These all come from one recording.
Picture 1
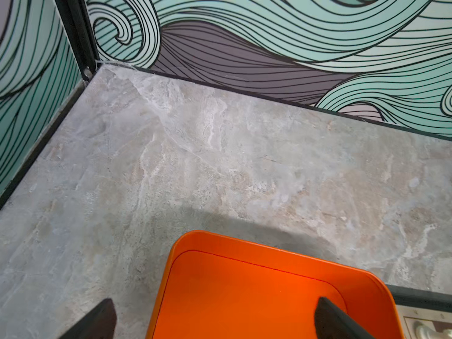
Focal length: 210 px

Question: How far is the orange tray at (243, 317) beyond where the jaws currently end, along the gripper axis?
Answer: about 0.059 m

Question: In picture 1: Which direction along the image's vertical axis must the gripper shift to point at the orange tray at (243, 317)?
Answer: down

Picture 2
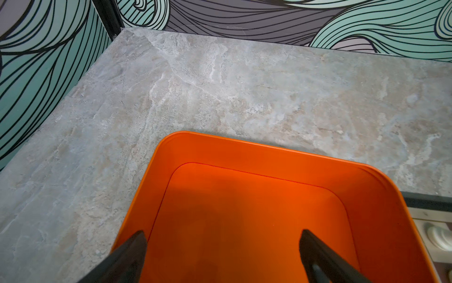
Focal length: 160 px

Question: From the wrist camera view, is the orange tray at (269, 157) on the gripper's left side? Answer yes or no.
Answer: no

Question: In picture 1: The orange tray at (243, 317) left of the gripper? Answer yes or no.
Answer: no

